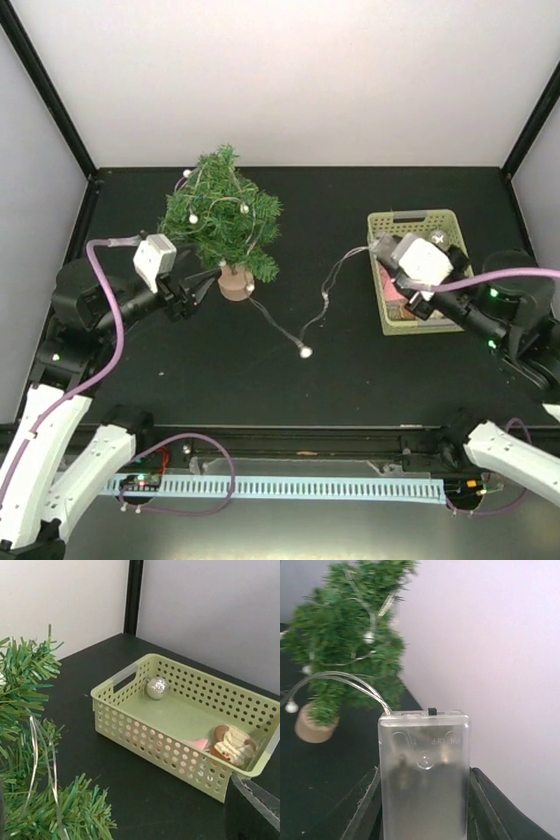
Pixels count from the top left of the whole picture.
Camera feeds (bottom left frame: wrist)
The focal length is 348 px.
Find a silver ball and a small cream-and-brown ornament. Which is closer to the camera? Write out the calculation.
Silver ball: pixel (156, 687), depth ~ 71.0 cm
Small cream-and-brown ornament: pixel (233, 744), depth ~ 60.3 cm
Compare the depths: 60.3 < 71.0
Closer: small cream-and-brown ornament
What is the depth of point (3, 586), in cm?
68.3
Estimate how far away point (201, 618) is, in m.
0.90
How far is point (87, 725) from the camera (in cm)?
65.4
